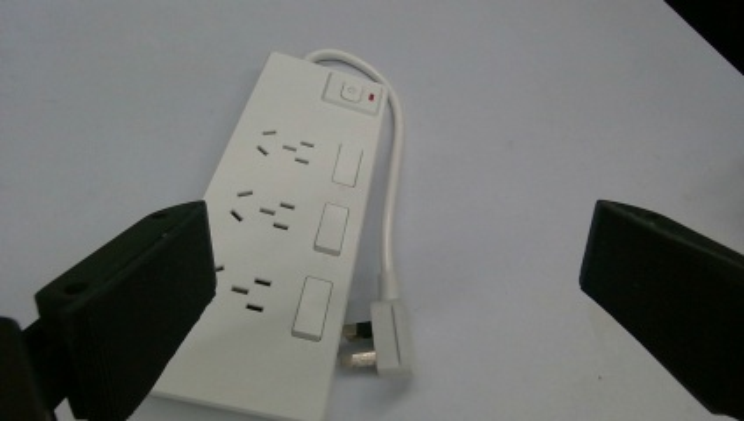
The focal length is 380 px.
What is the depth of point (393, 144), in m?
0.265
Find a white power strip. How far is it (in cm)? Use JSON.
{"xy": [251, 365], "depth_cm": 16.7}
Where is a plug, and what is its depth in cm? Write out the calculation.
Location: (392, 356)
Endpoints: (376, 302), (376, 369)
Apparent size = 369 - 302 = 67 px
Real size: about 3.0 cm
Distance = focal length * real size / apparent size = 380 * 3.0 / 67 = 17.0 cm
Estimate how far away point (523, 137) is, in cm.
31.2
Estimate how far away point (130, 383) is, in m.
0.065
